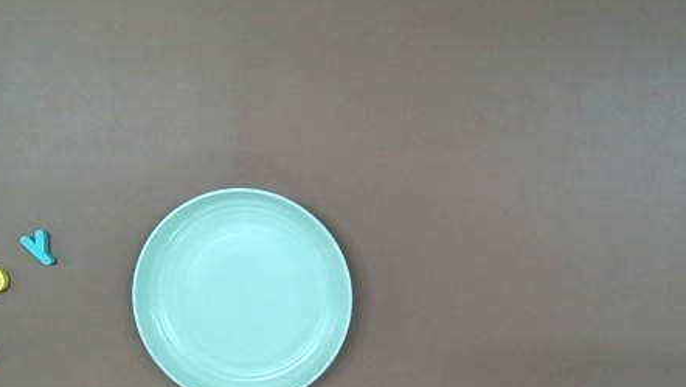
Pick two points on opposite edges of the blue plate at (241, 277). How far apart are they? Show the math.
Actual size ≈ 19.9 cm
Opposite edges: (132, 296), (351, 296)
Size in pixels = 351 - 132 = 219 px
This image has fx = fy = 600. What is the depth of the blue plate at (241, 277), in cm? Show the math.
Distance = focal length × actual size / size in pixels = 600 × 19.9 / 219 = 54.5 cm
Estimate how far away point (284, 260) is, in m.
0.559
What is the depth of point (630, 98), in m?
0.536
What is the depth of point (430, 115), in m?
0.543
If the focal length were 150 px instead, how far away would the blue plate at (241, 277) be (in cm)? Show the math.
Distance = focal length × actual size / size in pixels = 150 × 19.9 / 219 = 13.6 cm
